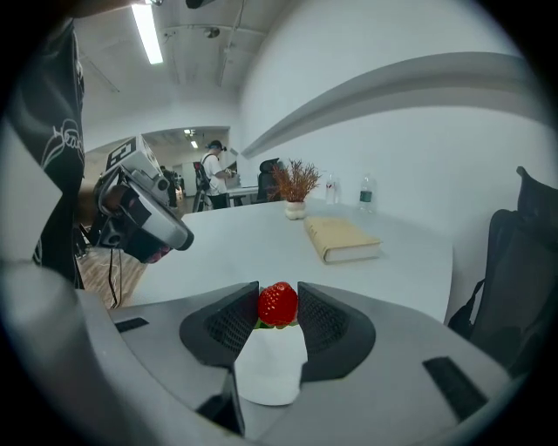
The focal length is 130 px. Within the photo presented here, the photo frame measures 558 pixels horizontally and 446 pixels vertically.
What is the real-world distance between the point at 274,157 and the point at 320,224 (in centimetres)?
152.6

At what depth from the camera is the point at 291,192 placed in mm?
547

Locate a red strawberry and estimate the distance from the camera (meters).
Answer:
(277,304), 0.095 meters

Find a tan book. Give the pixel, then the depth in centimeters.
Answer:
(343, 237), 30.9 centimeters

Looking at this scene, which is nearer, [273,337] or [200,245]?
[273,337]

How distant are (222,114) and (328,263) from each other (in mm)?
3349

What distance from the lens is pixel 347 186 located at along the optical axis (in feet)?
2.630

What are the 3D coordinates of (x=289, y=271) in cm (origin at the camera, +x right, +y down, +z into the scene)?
(2.2, 10.9, 26.9)

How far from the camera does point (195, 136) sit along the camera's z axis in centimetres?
368.6

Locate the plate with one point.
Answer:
[270, 369]

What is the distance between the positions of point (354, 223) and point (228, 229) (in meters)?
0.522

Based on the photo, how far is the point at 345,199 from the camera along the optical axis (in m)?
0.833

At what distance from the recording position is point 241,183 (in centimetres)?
225.0

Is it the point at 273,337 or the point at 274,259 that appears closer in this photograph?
the point at 273,337

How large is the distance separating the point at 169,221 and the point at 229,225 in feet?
1.492

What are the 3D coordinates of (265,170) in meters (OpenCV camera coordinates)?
(-0.178, -0.637, 1.602)

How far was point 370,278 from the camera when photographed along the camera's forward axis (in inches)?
8.83

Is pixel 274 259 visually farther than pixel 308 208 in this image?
No

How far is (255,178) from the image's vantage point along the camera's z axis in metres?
2.271

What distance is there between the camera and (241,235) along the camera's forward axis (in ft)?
1.470
